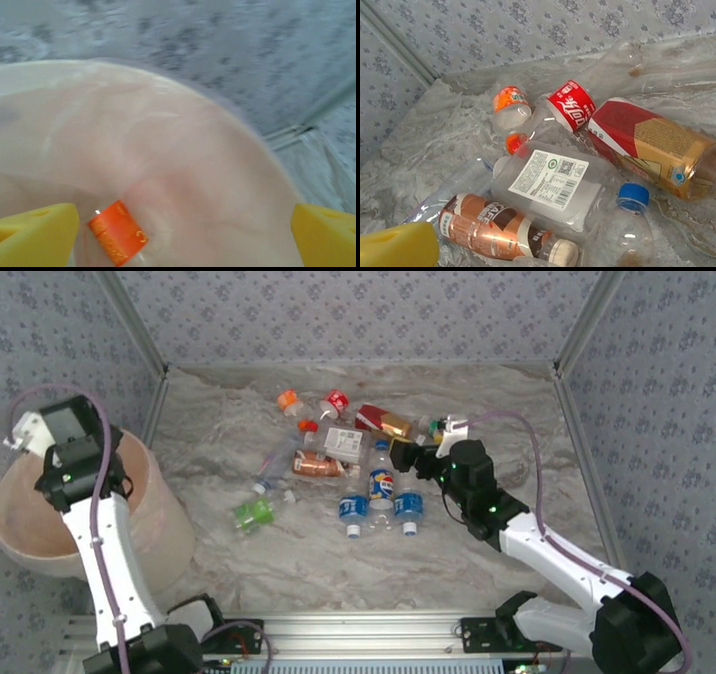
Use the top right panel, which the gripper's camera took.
The side-to-side move that centers the gripper on the blue-capped bottle at (623,239) is 4.1 cm to the right.
The estimated depth of the blue-capped bottle at (623,239) from the camera is 31.3 cm.
For the arm to point straight at the blue-capped bottle at (623,239), its up/down shift in the gripper's own frame is 17.4 cm down.
